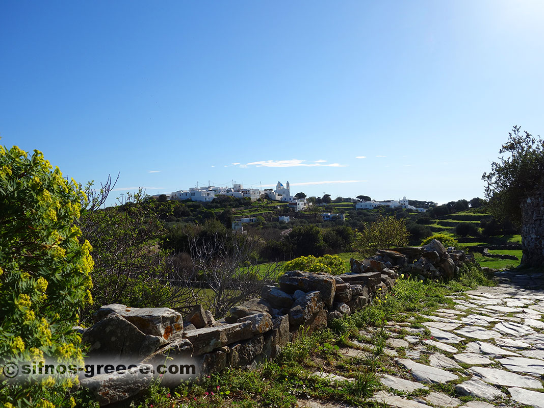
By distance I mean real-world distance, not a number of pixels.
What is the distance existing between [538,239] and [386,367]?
11414 millimetres

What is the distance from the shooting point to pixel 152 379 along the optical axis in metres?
2.85

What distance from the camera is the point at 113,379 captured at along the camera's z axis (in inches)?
103

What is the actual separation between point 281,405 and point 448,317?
170 inches

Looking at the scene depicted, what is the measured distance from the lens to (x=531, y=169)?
1299cm

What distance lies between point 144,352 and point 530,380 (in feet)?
13.2

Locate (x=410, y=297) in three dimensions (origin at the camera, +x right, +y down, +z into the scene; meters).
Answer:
(2.84, 1.92, 7.13)

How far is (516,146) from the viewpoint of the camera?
14081 millimetres

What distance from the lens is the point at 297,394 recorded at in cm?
334

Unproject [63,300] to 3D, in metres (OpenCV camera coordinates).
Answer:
(-1.29, 0.60, 2.21)

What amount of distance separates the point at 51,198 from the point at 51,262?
15.7 inches

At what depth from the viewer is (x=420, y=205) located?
79083mm

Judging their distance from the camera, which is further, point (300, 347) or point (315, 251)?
point (315, 251)

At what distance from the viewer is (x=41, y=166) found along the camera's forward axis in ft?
7.35

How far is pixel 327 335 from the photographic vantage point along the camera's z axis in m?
4.81

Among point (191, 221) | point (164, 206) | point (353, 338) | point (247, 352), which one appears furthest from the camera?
point (191, 221)

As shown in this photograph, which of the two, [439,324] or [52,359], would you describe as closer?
[52,359]

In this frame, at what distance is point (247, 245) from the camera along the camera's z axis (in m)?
12.4

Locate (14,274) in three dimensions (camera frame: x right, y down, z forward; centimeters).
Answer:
(-144, 39, 200)

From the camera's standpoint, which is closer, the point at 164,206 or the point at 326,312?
the point at 326,312

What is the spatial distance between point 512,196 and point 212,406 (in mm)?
15149

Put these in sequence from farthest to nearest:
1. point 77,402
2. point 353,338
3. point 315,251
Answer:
point 315,251
point 353,338
point 77,402

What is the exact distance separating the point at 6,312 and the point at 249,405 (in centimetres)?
199
